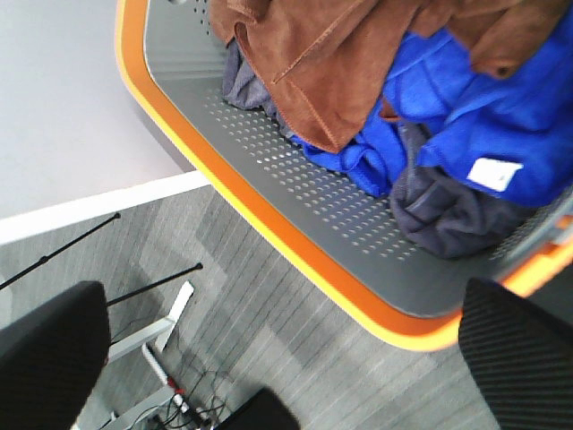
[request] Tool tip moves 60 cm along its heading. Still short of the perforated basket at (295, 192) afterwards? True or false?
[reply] false
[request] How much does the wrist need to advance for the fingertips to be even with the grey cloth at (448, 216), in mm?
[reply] ~215 mm
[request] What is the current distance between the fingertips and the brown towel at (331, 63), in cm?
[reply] ~27.9 cm
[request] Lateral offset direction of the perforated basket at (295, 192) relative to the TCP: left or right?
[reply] right
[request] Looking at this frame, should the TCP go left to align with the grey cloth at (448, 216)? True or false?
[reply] false
